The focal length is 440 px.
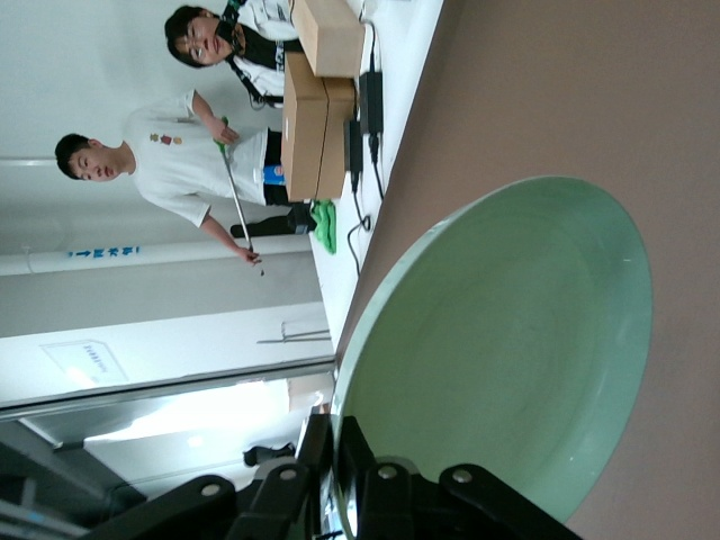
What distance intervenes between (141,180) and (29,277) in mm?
922

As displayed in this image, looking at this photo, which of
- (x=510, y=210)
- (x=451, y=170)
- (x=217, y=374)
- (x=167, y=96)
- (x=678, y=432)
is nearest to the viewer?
(x=510, y=210)

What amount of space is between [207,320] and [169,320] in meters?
0.188

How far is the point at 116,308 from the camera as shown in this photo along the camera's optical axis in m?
2.234

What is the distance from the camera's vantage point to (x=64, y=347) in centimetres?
221.5

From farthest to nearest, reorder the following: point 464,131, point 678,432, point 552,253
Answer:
1. point 464,131
2. point 678,432
3. point 552,253

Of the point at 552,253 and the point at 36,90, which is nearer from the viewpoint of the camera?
the point at 552,253

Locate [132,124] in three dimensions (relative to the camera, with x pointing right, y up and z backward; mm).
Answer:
(-996, 648, -1862)

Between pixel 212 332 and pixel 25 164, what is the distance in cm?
120.4

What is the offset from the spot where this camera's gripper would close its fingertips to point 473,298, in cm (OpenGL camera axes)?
(5.7, 5.2, -2.3)

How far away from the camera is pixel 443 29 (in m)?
0.524

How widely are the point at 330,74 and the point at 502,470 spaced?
81.9 centimetres

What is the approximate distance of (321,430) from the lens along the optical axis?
0.146 metres

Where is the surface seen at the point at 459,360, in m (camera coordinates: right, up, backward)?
(0.042, -0.038, -0.192)

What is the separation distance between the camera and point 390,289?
0.166 m

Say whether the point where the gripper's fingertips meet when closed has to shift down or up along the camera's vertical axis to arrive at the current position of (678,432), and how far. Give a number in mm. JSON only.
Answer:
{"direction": "down", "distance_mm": 40}

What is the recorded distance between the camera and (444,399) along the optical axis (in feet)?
0.631

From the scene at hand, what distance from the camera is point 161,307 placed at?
7.470 feet

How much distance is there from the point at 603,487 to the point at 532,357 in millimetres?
220

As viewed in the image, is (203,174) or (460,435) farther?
(203,174)

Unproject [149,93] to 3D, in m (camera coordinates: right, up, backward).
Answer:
(-0.999, 0.843, -2.014)

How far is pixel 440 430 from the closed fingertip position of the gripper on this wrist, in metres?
0.053

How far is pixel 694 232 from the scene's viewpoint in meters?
0.259

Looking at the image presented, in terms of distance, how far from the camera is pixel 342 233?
1.099 metres

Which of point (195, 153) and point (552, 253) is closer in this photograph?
point (552, 253)

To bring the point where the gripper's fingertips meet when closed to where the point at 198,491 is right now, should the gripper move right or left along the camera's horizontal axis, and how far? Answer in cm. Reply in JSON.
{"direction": "left", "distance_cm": 3.1}

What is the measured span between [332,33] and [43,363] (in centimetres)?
236.6
